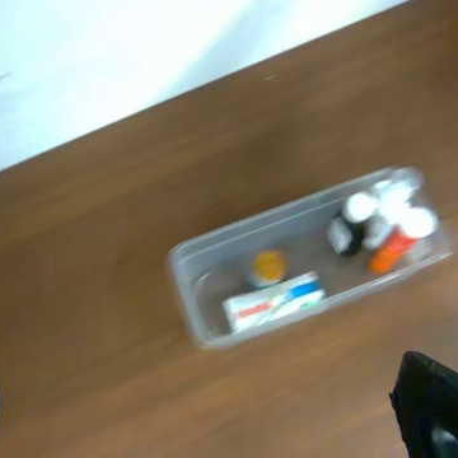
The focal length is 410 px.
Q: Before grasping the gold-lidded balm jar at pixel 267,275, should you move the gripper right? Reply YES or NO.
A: YES
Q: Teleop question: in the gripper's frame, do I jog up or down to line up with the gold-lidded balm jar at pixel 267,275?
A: down
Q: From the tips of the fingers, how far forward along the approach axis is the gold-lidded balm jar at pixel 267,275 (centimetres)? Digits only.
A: 38.2
